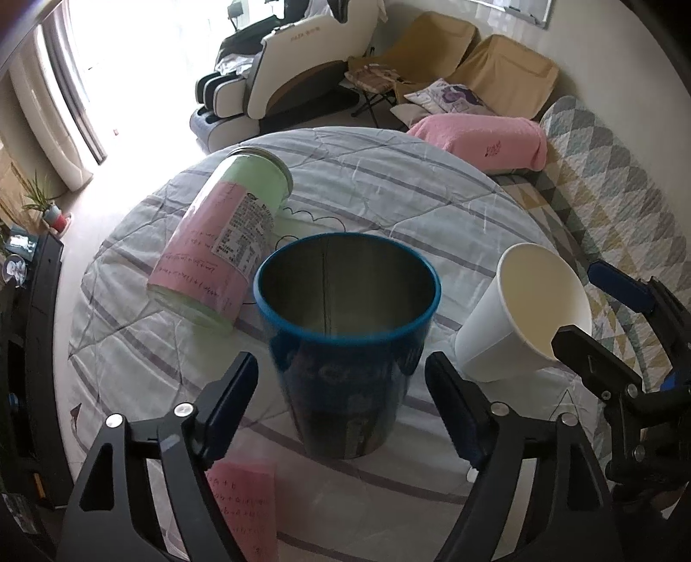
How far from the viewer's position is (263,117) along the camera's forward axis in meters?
1.291

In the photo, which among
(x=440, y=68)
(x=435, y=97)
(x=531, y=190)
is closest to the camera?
(x=531, y=190)

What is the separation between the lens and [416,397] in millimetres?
163

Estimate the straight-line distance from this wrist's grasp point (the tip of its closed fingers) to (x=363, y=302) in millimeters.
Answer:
29

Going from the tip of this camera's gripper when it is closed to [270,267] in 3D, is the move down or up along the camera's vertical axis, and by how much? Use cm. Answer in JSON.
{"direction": "up", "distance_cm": 4.2}

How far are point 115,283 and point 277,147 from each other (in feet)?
0.759

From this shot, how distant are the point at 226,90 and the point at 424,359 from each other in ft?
5.121

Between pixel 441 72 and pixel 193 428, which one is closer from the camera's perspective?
pixel 193 428

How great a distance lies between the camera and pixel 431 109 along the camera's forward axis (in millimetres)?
944

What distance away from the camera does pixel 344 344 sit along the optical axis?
0.077 meters

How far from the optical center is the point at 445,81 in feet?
3.334

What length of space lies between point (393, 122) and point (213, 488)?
1764 millimetres

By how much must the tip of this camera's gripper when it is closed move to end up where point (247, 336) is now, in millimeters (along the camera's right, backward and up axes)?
(-65, -49, -2)

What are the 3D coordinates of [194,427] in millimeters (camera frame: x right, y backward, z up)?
(-45, -65, -44)

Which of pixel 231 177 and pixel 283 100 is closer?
pixel 231 177

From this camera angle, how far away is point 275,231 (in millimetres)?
221

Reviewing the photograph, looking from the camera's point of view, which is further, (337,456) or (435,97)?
(435,97)

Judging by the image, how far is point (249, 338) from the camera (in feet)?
0.588

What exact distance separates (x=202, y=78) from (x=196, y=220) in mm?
1800

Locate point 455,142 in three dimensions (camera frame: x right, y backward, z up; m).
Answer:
(0.312, -0.595, 0.385)

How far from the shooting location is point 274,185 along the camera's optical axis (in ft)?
0.609

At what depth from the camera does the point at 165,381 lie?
0.158 meters

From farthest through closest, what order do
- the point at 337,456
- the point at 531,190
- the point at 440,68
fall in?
1. the point at 440,68
2. the point at 531,190
3. the point at 337,456

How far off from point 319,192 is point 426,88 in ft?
3.741

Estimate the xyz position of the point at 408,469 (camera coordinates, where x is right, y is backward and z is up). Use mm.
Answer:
(45, -140, -121)

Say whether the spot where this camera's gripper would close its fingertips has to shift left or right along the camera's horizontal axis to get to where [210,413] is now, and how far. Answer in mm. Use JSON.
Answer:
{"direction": "left", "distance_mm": 41}

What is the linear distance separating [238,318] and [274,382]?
0.177ft
